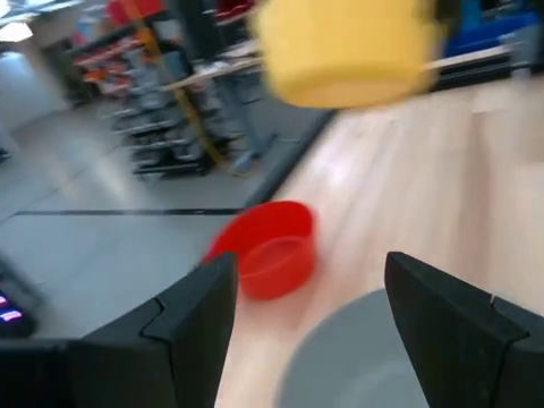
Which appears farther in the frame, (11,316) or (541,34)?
(11,316)

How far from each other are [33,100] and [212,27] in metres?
3.503

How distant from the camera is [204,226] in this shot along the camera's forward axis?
7.884 ft

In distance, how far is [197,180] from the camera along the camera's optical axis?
10.198ft

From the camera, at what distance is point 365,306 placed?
238 mm

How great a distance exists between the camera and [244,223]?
0.442m

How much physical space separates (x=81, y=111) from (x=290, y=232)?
5.975 metres

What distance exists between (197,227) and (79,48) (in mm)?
2023

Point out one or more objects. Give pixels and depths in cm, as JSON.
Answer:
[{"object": "grey bowl", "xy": [356, 363], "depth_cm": 24.2}]

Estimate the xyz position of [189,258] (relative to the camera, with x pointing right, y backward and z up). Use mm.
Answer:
(-476, -2142, -319)

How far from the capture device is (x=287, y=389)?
0.665 ft

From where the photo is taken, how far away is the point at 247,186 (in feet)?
8.792

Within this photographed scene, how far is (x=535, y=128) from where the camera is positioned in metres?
0.437

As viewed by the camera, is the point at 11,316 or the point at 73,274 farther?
the point at 73,274

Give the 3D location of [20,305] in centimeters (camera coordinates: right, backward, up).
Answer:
(-143.3, -210.6, -58.0)

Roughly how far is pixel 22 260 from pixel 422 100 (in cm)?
335.5

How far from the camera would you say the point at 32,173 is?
489.6cm
